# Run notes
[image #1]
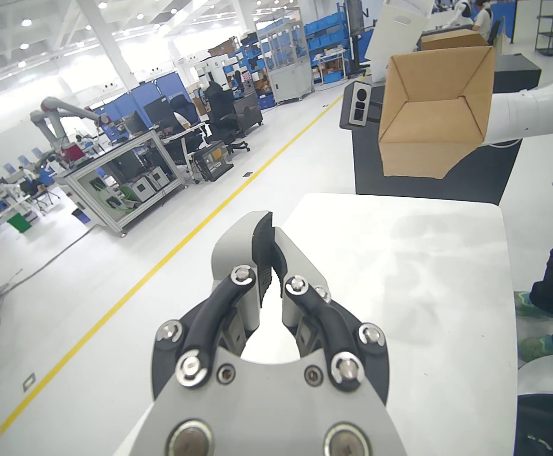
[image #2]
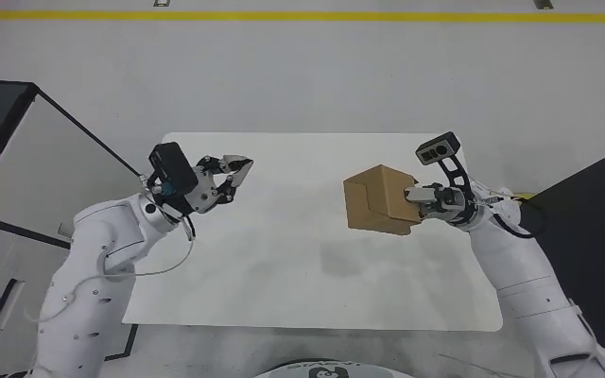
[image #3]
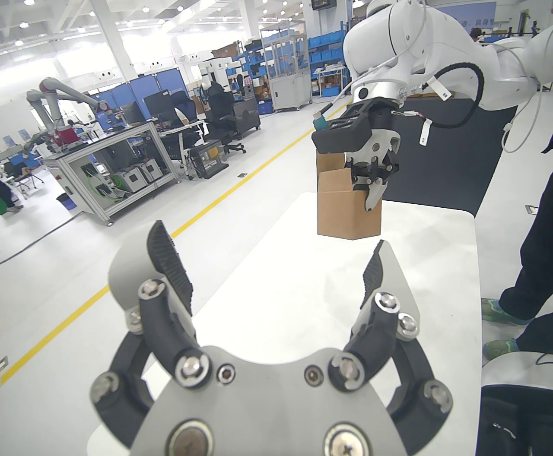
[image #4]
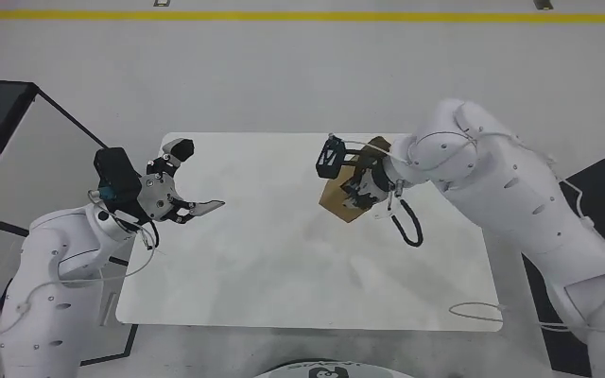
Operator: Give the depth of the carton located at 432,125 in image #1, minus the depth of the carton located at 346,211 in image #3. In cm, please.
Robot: -16.8 cm
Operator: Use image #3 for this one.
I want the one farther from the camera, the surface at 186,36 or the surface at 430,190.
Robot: the surface at 186,36
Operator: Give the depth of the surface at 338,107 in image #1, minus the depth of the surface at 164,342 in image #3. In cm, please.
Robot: 385.8 cm
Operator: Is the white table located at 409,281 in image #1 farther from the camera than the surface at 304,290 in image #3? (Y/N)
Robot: N
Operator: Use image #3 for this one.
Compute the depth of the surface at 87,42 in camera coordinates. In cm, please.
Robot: about 475.2 cm
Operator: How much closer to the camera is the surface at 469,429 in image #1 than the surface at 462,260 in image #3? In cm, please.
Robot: 24.1 cm
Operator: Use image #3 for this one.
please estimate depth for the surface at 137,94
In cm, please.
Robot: about 493.4 cm
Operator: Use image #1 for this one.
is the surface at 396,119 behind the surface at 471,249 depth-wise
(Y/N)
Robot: N
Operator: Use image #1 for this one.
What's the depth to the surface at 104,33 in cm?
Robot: about 447.0 cm
